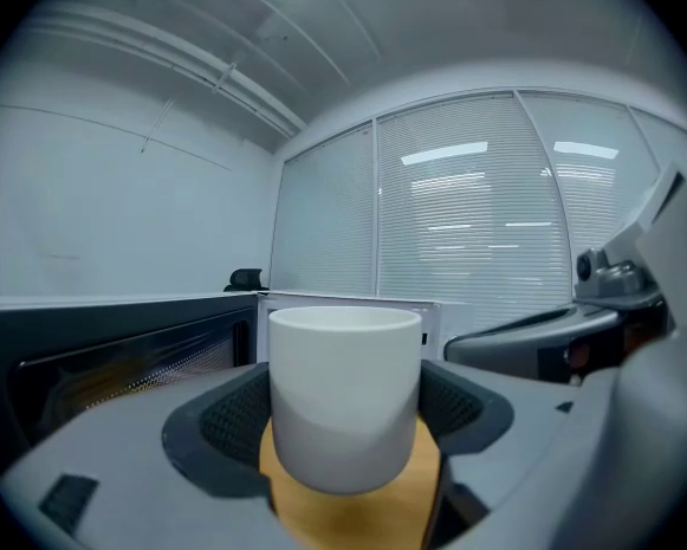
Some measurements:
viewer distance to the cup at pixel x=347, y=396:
5.4 centimeters
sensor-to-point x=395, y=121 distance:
108.6 centimeters
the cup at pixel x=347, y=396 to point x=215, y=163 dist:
222.1 centimeters
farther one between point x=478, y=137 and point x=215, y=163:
Point x=215, y=163
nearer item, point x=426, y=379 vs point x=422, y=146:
Point x=426, y=379
